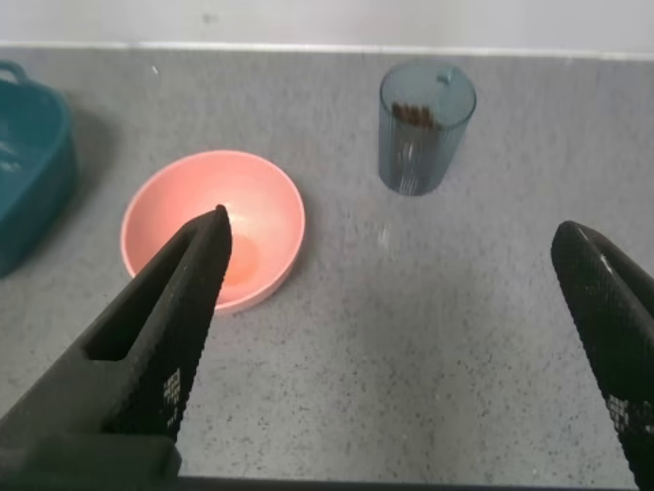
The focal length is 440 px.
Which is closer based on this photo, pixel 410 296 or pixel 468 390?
pixel 468 390

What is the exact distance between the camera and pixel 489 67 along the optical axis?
54.5 centimetres

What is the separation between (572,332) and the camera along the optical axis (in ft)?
1.261

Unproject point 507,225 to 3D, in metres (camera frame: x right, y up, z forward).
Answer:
(0.183, 0.020, 0.438)

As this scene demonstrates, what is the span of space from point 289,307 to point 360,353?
7.7 centimetres

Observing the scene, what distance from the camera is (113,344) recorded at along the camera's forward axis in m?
0.082

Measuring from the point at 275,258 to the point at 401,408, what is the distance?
168 mm

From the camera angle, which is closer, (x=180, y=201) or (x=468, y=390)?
(x=468, y=390)

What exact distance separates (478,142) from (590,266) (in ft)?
1.377

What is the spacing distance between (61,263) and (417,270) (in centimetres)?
33.9

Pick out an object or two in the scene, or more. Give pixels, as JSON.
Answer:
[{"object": "solid", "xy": [416, 115]}]

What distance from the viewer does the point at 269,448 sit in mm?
350

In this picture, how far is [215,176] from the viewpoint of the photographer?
1.346 ft

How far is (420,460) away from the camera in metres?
0.341

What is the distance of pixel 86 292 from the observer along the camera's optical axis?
41.9 cm

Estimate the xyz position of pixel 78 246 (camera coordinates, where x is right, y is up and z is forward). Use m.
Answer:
(-0.240, -0.001, 0.442)

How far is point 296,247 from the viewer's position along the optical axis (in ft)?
1.156

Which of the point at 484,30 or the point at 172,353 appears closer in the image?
the point at 172,353
